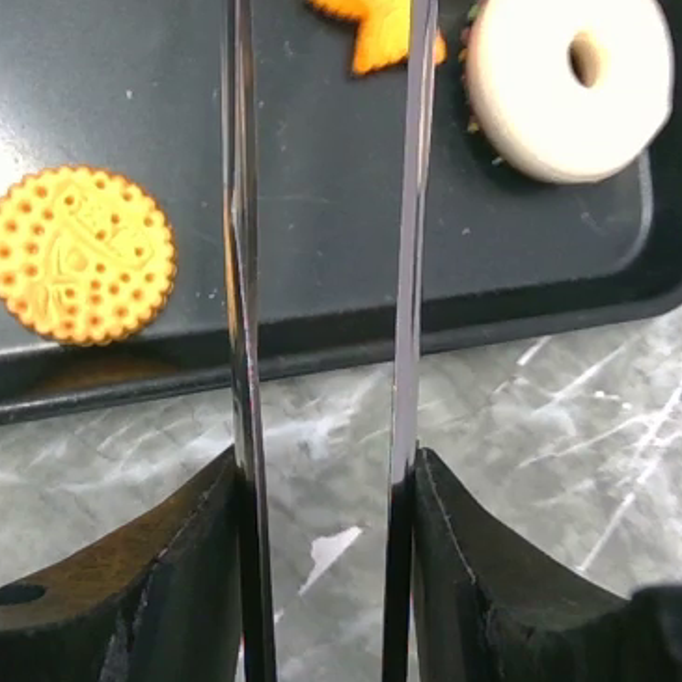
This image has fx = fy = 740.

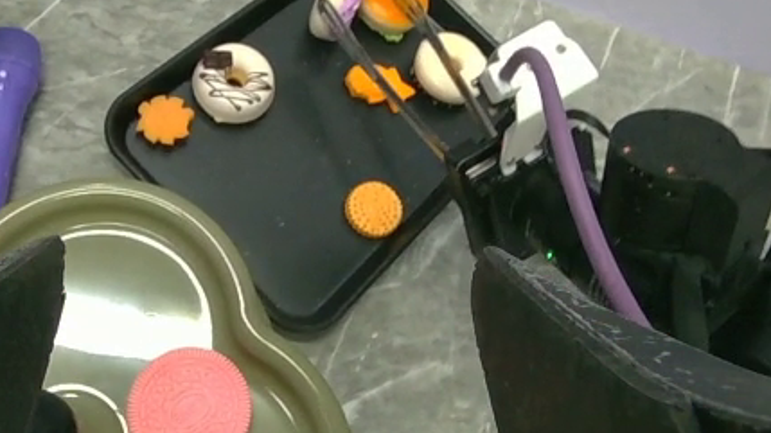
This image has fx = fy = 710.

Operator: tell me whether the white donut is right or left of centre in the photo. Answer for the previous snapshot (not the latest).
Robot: right
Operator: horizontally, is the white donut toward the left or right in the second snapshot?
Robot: left
